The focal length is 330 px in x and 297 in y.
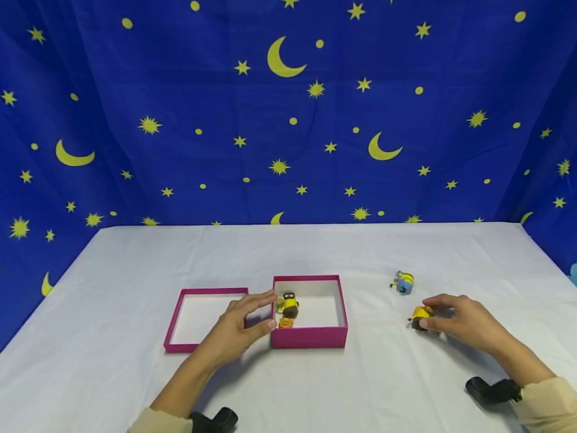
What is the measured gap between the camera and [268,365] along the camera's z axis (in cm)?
50.4

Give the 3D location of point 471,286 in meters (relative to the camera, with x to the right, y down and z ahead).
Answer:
(0.345, 0.147, 0.625)

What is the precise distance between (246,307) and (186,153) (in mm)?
386

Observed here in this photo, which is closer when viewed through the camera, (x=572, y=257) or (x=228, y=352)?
(x=228, y=352)

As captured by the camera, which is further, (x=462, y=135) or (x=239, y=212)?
(x=239, y=212)

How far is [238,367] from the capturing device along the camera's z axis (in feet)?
1.642

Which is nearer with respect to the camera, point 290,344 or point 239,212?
point 290,344

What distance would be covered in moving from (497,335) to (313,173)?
459 millimetres

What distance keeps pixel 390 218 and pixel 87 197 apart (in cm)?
69.4

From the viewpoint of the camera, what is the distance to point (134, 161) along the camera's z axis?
68.0 centimetres

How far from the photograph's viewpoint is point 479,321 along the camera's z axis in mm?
461

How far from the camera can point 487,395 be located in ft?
1.431

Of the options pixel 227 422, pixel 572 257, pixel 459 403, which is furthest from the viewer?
pixel 572 257

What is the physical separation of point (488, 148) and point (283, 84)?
17.51 inches

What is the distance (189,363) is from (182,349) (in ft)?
0.396

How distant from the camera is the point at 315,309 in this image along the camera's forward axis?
0.581 metres

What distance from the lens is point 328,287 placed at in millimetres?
594

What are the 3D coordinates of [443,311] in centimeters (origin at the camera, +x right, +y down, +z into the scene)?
(26.7, 18.3, 57.2)

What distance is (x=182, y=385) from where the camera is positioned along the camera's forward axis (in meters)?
0.394

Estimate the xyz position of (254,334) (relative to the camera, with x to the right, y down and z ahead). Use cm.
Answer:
(-4.7, 18.3, 46.3)

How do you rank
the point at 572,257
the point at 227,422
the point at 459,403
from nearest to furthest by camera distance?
the point at 227,422 → the point at 459,403 → the point at 572,257

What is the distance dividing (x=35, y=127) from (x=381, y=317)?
2.354ft

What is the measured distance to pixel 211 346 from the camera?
0.431 m
